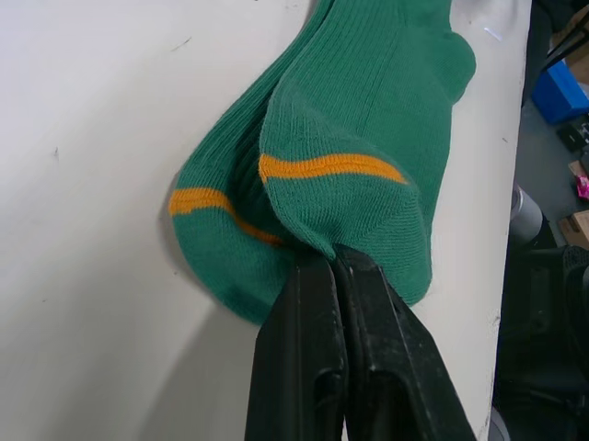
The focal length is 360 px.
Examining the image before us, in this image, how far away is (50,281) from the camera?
9.3cm

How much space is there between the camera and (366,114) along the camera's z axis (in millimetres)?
145

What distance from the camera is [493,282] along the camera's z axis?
16.1 cm

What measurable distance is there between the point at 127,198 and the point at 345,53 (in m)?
0.104

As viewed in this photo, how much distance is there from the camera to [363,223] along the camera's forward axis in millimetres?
105

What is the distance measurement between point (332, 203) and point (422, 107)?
96mm

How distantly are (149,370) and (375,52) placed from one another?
5.94 inches

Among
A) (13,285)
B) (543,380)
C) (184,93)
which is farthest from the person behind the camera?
(543,380)

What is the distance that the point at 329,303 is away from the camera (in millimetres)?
67

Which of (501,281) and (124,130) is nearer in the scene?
(124,130)

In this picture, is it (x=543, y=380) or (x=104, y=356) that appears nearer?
(x=104, y=356)

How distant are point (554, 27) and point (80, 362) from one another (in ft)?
3.956

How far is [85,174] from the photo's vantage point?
0.346ft

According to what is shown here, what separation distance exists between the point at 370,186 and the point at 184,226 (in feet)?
0.176

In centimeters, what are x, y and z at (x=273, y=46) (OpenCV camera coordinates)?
(-0.9, -7.7, 15.9)

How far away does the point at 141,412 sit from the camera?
0.091 meters

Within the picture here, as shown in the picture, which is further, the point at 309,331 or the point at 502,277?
the point at 502,277

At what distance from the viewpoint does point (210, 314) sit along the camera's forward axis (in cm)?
10.4

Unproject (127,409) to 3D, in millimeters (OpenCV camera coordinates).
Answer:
(-42, 48, 91)

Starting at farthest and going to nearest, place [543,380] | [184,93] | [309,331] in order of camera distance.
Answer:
[543,380]
[184,93]
[309,331]

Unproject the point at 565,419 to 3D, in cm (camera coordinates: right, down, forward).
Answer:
(19.8, 14.5, 25.8)

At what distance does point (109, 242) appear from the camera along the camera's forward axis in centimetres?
10.2

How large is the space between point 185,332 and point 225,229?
0.032 m
